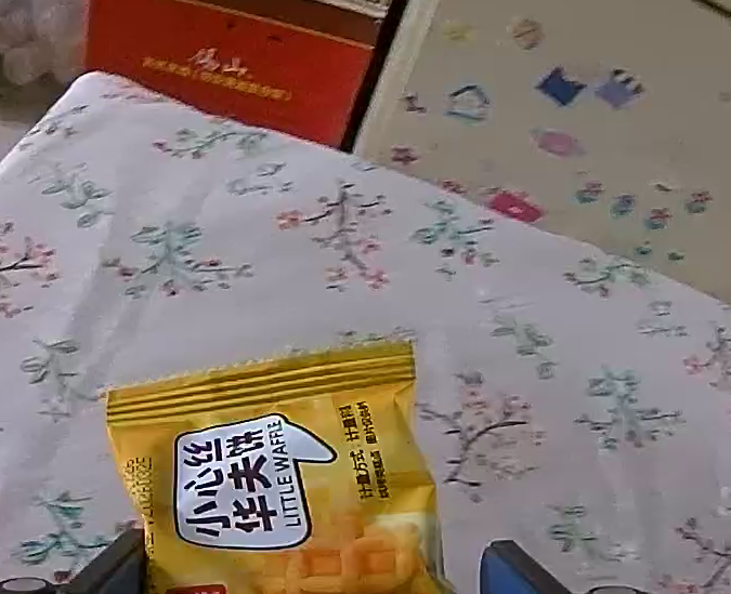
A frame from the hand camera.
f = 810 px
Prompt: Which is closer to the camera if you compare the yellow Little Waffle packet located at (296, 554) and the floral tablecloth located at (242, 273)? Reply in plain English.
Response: The yellow Little Waffle packet.

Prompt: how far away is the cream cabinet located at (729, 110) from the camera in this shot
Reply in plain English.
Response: 33.0 cm, roughly.

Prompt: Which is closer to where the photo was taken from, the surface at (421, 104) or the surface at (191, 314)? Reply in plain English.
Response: Going with the surface at (191, 314).

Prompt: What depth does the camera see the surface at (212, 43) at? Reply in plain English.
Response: About 55.5 cm.

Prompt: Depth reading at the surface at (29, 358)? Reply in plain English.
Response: Estimated at 27.0 cm.

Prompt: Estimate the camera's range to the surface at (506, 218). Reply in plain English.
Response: Around 38.7 cm.

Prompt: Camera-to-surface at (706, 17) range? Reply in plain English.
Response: 30.2 cm, roughly.

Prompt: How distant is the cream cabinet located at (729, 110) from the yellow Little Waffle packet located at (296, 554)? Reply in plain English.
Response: Estimated: 29.4 cm.

